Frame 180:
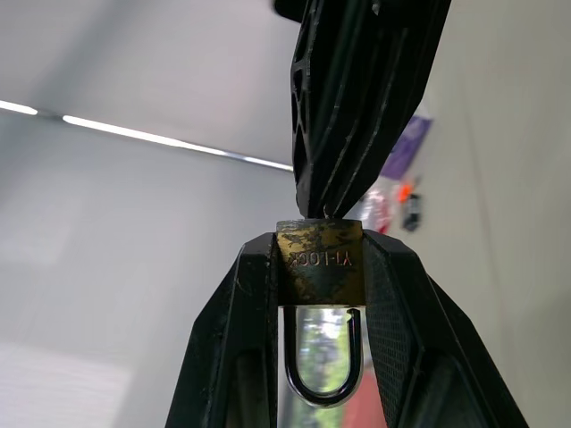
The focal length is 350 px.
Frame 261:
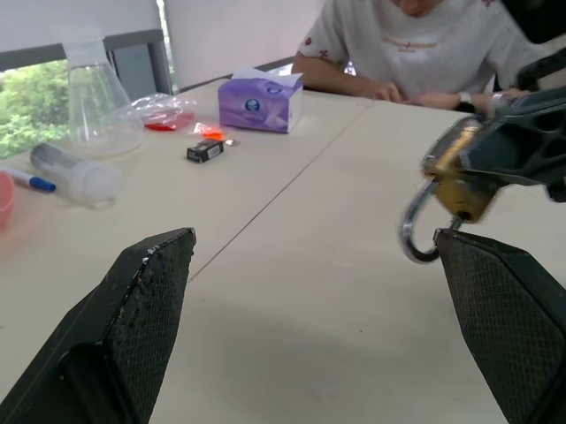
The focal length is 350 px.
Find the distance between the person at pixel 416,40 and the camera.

Approximately 80.9 centimetres.

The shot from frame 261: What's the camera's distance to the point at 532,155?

Approximately 9.9 centimetres.

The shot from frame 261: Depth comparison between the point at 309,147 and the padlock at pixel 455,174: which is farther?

The point at 309,147.

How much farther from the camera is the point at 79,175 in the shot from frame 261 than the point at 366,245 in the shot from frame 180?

28.6 centimetres.

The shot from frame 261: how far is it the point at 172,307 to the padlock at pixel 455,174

Approximately 8.5 centimetres.

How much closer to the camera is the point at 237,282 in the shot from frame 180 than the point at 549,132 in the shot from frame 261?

2.5 centimetres.

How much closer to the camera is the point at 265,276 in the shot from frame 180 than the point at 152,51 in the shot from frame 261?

86.0 centimetres.

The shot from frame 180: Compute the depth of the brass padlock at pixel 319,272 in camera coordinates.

Approximately 9.2 centimetres.

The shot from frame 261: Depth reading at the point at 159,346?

Approximately 7.4 centimetres.

